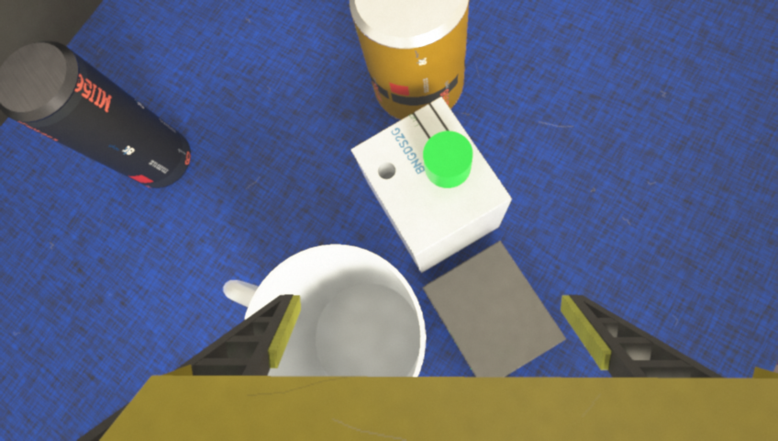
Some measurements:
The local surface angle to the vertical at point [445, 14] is 89°.
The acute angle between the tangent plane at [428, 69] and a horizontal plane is 90°.
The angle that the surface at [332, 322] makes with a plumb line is 90°.
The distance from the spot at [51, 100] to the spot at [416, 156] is 0.214 m.
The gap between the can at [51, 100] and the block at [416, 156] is 0.154 m.
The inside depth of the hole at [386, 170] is 0.019 m.
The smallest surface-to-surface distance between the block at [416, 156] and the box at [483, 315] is 0.012 m.
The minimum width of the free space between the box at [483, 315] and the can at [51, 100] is 0.221 m.
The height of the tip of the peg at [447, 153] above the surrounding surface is 0.020 m.
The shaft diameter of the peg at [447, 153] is 0.029 m.
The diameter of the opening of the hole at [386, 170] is 0.012 m.
